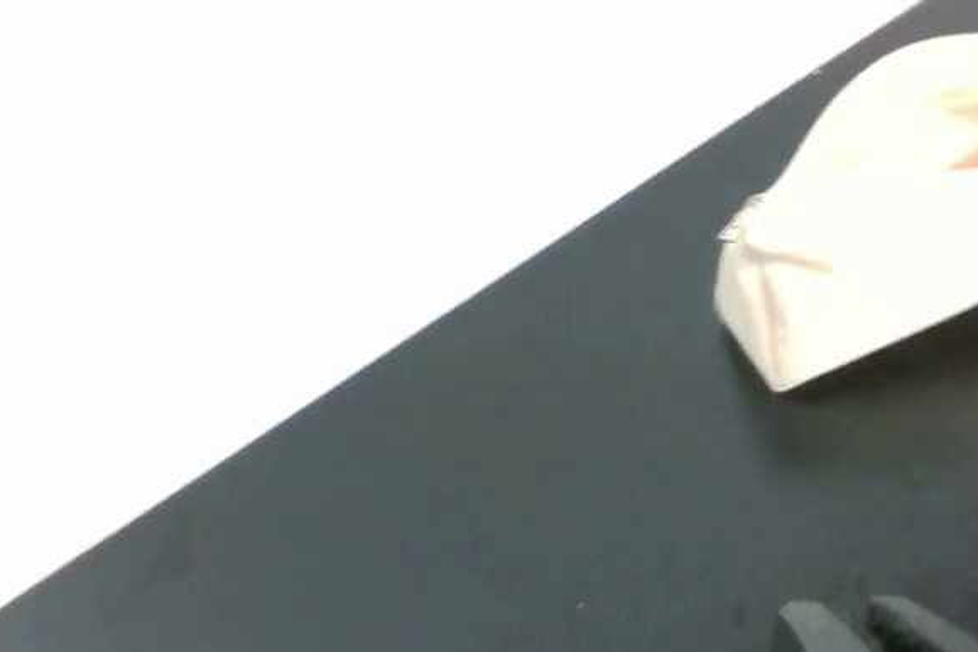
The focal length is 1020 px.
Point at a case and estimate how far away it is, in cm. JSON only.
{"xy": [869, 254], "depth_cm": 44.0}
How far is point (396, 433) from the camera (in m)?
0.574
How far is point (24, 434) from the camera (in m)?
0.583
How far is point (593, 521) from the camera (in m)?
0.497
